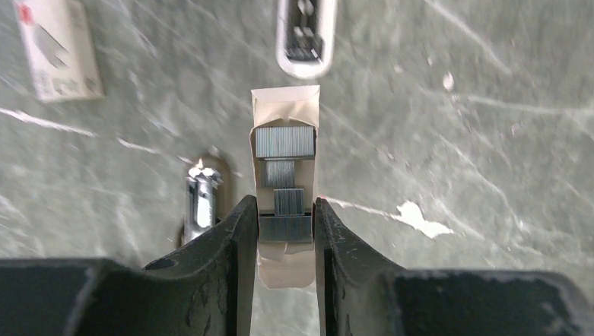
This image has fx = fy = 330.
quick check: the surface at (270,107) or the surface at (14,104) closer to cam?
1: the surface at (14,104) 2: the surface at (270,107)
2

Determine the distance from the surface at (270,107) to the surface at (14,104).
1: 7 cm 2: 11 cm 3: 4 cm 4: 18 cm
4

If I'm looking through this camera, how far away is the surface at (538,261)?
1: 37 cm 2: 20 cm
2

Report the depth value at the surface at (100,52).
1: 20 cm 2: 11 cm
1

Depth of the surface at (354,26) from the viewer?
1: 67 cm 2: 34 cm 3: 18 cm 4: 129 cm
3

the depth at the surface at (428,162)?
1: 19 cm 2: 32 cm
1

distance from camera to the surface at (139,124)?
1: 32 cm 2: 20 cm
2

